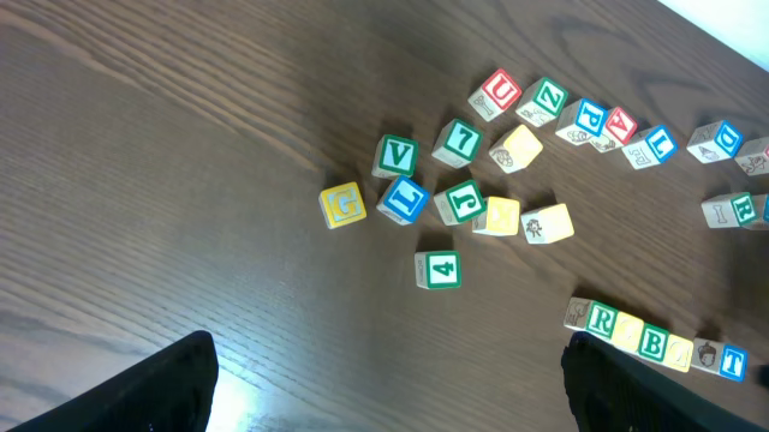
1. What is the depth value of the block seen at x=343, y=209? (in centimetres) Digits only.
30.9
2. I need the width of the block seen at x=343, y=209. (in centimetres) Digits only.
3.2
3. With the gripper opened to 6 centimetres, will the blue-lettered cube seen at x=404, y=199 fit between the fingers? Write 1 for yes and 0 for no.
1
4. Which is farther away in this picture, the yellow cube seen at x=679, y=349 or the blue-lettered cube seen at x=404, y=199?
yellow cube
